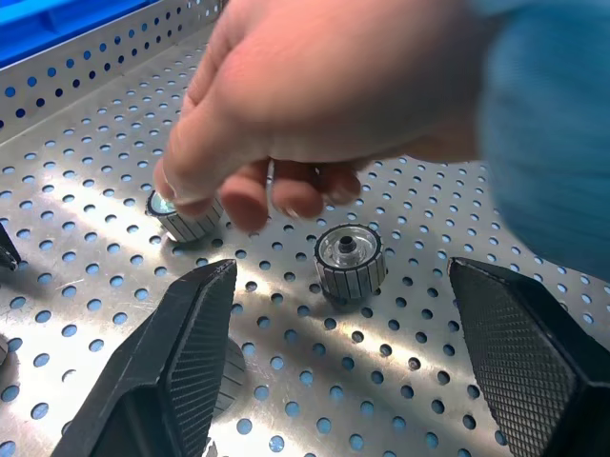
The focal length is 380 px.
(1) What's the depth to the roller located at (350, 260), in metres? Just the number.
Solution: 0.195
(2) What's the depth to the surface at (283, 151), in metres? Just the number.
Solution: 0.091
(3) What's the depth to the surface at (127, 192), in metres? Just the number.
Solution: 0.240
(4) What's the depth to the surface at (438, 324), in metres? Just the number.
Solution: 0.207
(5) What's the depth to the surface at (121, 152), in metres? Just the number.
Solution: 0.264
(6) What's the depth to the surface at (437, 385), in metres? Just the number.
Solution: 0.186
